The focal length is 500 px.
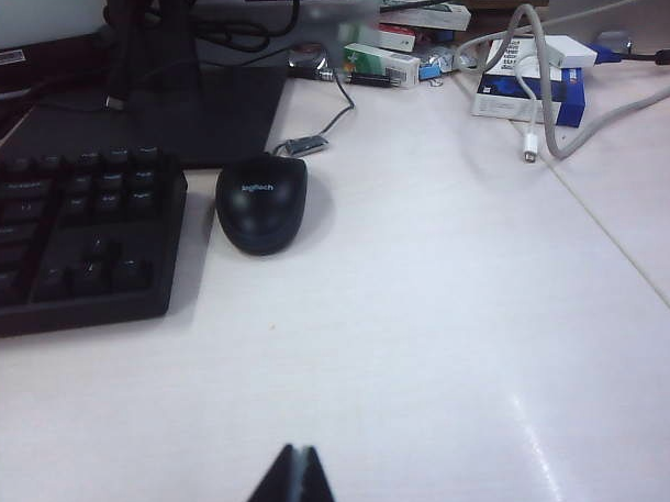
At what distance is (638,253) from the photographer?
12.34 inches

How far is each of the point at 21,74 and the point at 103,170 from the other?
27.9 centimetres

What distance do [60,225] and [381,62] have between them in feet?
1.23

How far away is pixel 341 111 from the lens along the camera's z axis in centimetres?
50.1

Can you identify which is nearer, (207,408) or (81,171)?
(207,408)

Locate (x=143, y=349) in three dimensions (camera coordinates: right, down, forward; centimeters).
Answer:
(-10.1, 5.2, 26.6)

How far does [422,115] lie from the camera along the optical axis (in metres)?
0.49

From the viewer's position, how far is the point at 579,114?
0.45 m

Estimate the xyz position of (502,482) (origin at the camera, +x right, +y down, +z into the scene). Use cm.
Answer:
(6.9, 9.5, 20.4)

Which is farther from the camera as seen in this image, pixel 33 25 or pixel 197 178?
pixel 33 25

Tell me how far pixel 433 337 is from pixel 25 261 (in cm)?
22.6

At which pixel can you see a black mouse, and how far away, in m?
[261,202], 0.319 m

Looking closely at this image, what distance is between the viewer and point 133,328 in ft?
0.91

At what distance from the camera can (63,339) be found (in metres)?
0.27

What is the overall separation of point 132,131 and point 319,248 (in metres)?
0.23

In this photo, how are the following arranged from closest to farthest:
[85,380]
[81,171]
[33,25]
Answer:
[85,380] → [81,171] → [33,25]

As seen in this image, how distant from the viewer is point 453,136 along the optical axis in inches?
17.68

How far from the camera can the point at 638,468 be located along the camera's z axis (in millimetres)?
206

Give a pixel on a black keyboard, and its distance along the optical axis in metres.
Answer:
(70, 234), 0.303 metres
